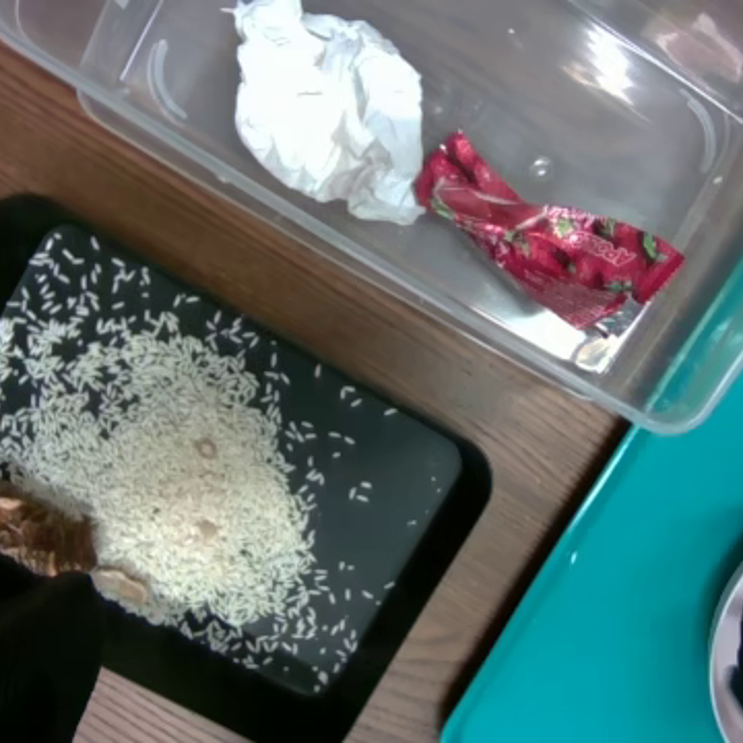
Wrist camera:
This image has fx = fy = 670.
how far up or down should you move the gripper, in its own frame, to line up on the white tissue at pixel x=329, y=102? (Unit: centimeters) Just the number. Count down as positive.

-4.9

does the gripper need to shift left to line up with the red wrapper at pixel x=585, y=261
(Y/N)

N

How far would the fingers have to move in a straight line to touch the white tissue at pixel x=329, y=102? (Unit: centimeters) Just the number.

26.5

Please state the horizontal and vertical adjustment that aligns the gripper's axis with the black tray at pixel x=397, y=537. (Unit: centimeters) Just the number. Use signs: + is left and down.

(1.6, 16.9)

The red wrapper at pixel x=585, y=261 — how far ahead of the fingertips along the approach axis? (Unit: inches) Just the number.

9.0

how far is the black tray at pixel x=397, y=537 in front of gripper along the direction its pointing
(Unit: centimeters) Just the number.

21.8

